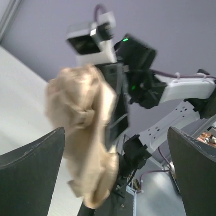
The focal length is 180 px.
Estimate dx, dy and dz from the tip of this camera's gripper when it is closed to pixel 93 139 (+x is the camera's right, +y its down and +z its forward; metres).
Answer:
(-0.021, 0.011, 0.018)

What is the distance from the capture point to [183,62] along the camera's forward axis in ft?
2.56

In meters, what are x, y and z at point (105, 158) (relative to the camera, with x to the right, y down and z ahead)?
(-0.002, 0.056, 0.192)

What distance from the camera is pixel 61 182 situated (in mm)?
445

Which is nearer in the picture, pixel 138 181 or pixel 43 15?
pixel 138 181

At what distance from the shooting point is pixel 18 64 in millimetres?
786

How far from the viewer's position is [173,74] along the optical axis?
1.397 ft

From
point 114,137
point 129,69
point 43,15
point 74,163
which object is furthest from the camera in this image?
point 43,15

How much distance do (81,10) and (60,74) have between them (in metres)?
0.74

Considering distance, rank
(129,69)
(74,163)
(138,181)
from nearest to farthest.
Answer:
(74,163) → (129,69) → (138,181)

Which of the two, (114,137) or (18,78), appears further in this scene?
(18,78)

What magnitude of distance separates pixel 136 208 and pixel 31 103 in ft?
1.61

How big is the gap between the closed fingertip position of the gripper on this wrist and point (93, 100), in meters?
0.04

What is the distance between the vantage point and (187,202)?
0.336 feet

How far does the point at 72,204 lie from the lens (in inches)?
16.42

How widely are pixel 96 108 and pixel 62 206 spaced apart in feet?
1.08

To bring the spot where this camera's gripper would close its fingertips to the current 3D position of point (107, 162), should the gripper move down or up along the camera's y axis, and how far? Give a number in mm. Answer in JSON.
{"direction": "down", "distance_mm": 40}

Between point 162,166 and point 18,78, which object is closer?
point 18,78

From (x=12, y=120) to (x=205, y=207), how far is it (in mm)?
531

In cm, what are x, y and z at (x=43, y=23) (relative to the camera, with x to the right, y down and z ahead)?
(-29.4, -38.8, 82.5)

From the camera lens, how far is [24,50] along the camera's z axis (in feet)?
2.87

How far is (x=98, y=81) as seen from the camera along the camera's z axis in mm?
179

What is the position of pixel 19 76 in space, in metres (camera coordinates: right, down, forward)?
(-0.350, -0.123, 0.712)

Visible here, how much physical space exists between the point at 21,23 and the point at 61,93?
86.6 cm

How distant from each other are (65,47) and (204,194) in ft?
2.83

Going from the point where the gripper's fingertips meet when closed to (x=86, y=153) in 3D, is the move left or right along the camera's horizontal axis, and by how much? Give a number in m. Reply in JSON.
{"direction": "left", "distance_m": 0.027}

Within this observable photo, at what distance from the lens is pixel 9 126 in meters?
0.48
